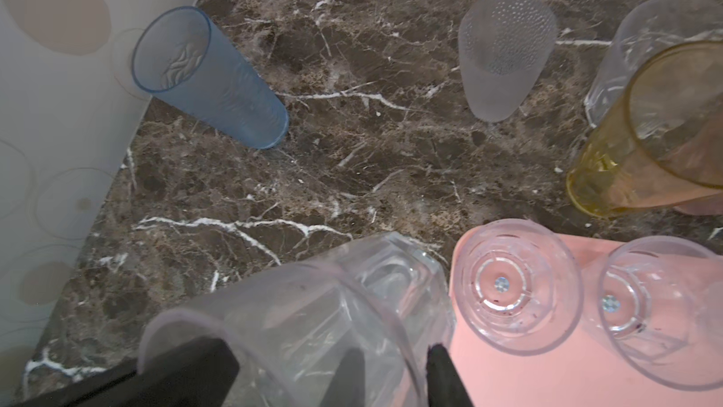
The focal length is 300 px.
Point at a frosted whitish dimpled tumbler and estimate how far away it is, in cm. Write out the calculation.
Position in the image: (509, 31)
Endpoints: (458, 34), (539, 74)
Apparent size = √((539 - 458)² + (74 - 34)²) = 90 px
Physical size ≈ 7.4 cm
Distance = focal length · physical size / apparent size = 300 · 7.4 / 90 = 24.7 cm
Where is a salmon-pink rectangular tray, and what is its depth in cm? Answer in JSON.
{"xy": [565, 406], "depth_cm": 25.4}
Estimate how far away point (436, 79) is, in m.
0.36
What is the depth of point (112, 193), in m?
0.42
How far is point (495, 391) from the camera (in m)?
0.27
